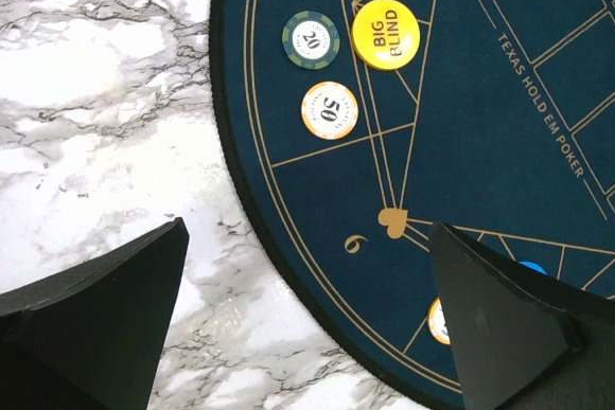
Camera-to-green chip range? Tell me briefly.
The green chip sits about 28.6 cm away.
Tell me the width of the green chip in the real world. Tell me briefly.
I'd say 4.0 cm.
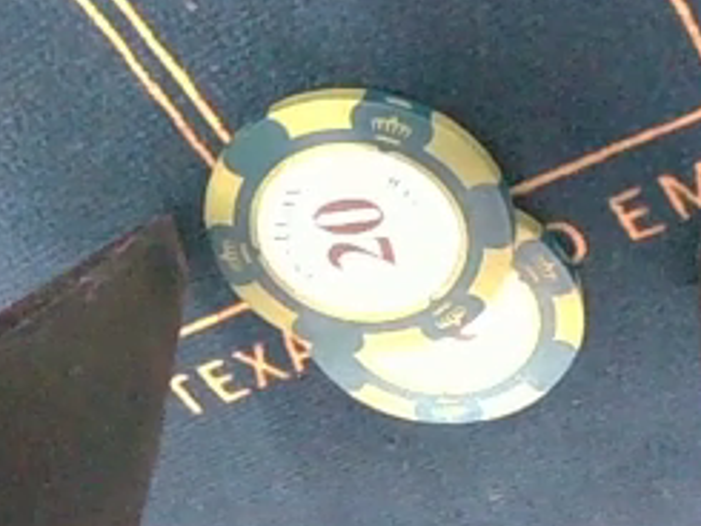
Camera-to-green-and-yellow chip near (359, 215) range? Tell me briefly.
The green-and-yellow chip near (359, 215) sits about 14.3 cm away.
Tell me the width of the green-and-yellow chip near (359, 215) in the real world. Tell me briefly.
I'd say 4.0 cm.
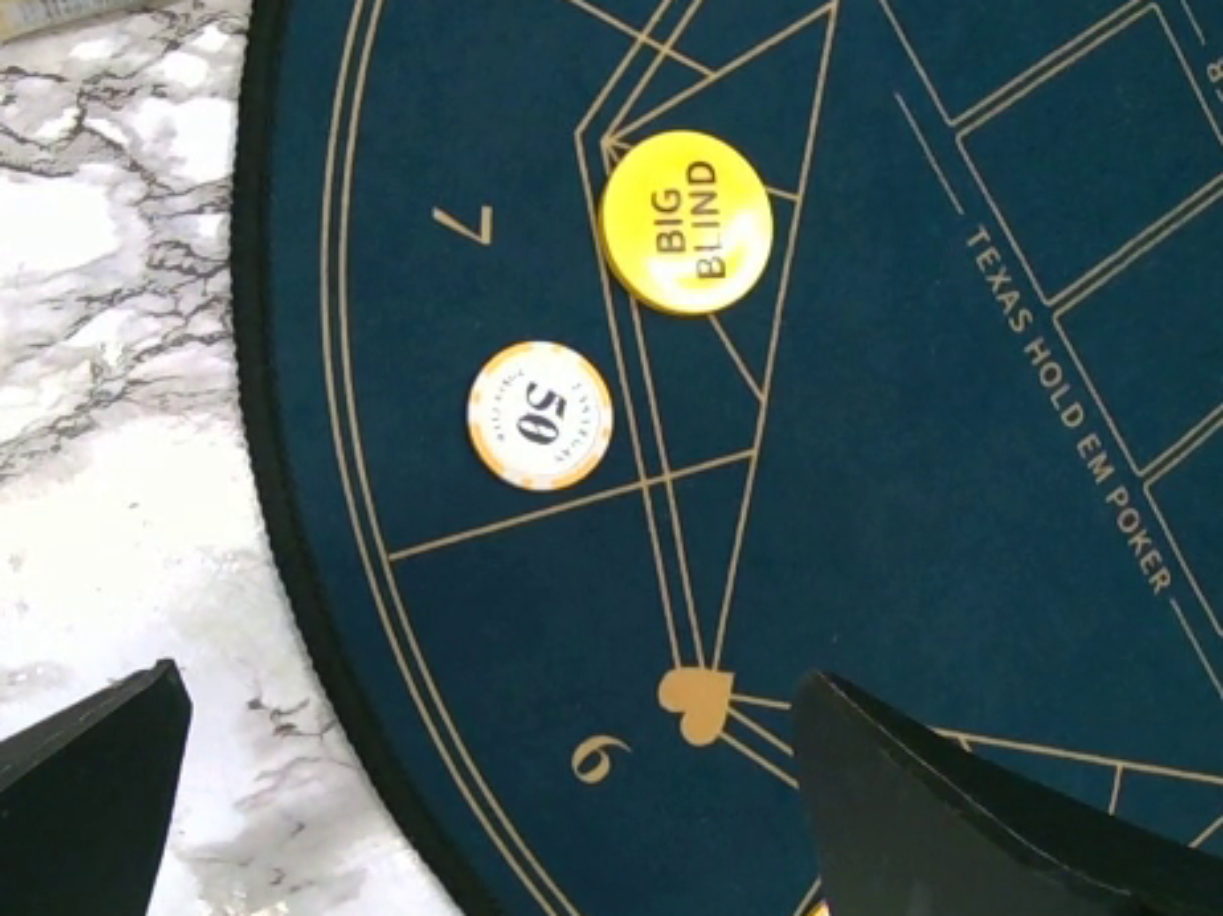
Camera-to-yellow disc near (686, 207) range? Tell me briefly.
The yellow disc near (686, 207) sits about 28.7 cm away.
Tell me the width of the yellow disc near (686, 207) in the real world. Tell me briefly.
I'd say 4.9 cm.
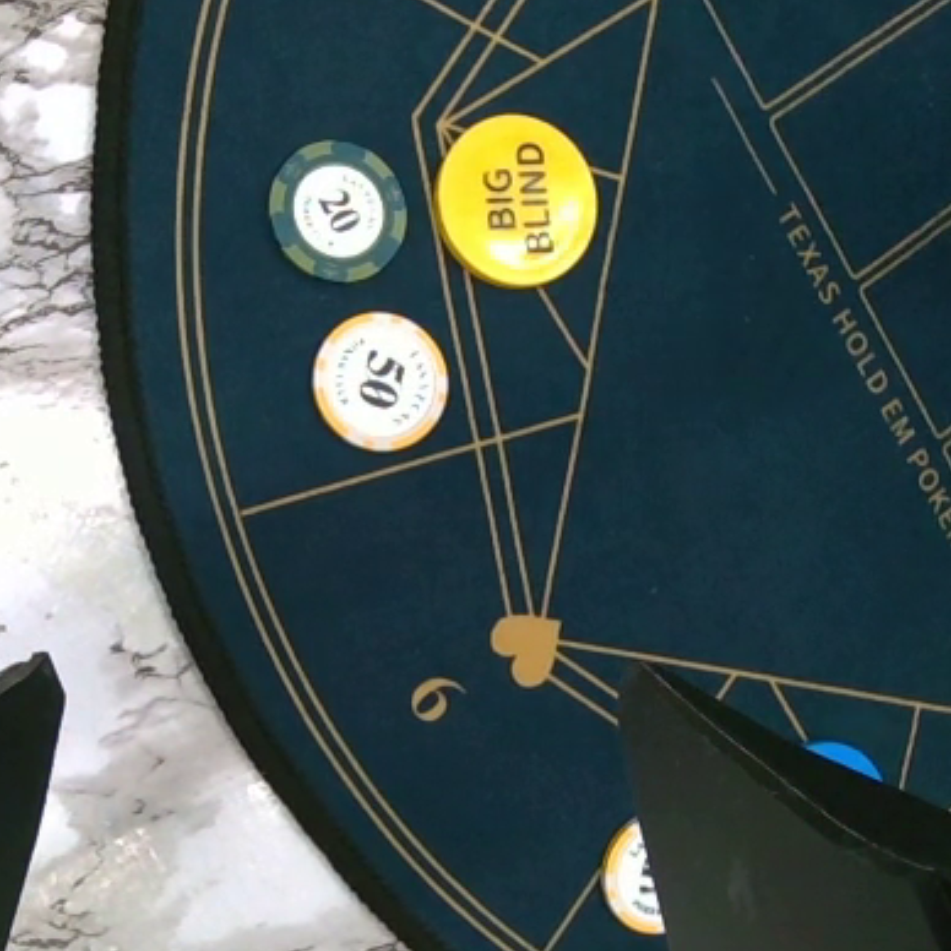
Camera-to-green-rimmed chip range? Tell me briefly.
The green-rimmed chip sits about 27.5 cm away.
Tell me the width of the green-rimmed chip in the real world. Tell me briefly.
I'd say 4.0 cm.
